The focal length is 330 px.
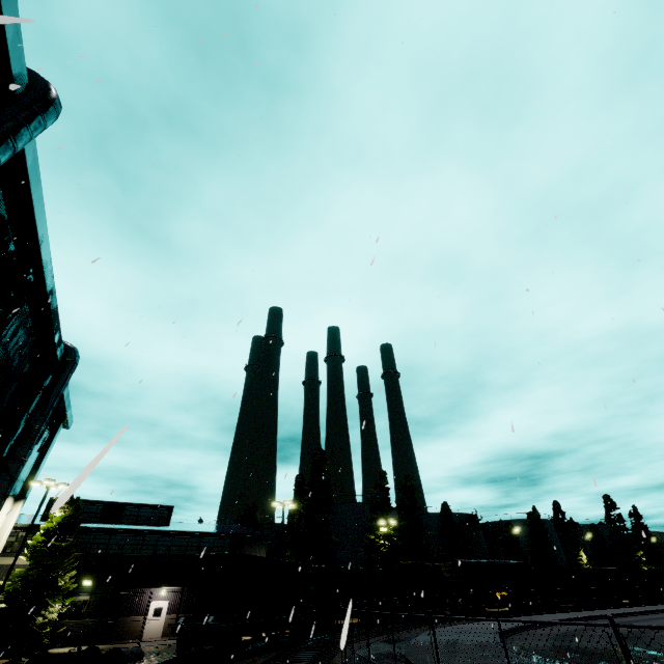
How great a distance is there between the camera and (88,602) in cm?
2661

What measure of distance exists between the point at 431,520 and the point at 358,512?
18.3 meters

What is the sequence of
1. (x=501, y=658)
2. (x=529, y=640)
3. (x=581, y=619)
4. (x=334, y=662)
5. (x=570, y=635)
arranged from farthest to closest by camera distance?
(x=581, y=619) → (x=570, y=635) → (x=529, y=640) → (x=334, y=662) → (x=501, y=658)

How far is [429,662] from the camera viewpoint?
14.1 m

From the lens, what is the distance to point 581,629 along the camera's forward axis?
26.0 metres

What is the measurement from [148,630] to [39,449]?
18101mm

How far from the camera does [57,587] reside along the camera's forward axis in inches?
896

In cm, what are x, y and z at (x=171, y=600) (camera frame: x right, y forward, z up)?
(-1467, 3039, -2455)

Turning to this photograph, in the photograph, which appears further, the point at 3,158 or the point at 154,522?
the point at 154,522

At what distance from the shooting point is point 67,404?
27250 millimetres

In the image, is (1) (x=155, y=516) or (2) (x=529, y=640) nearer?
(2) (x=529, y=640)

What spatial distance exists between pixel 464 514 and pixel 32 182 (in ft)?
234

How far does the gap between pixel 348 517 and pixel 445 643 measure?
31.7 meters

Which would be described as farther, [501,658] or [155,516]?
[155,516]

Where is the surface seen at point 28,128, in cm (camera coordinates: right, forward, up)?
(-903, 988, 607)

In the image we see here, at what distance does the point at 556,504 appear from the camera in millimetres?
78625

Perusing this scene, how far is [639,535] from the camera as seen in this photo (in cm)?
7606

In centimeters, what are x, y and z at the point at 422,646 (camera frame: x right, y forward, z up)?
(498, 1822, -1728)

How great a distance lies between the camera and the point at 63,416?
28.3m

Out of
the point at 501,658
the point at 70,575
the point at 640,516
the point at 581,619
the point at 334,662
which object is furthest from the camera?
the point at 640,516

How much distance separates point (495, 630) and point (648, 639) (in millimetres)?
9113

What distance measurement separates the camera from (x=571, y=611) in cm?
4028

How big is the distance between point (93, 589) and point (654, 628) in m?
37.3
